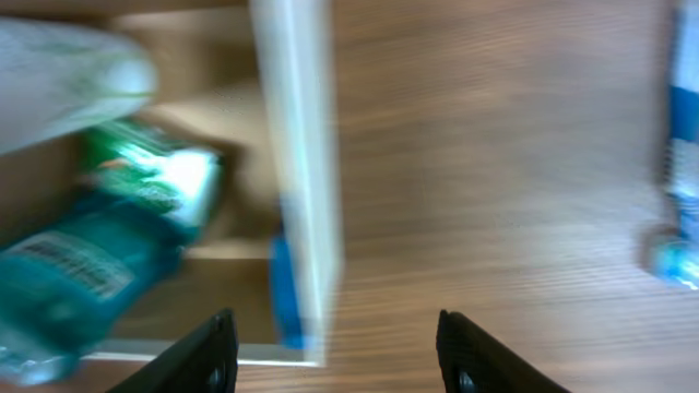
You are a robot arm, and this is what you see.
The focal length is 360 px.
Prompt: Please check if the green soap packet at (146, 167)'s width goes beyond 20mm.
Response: Yes.

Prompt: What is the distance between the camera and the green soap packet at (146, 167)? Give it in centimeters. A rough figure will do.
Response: Approximately 24cm.

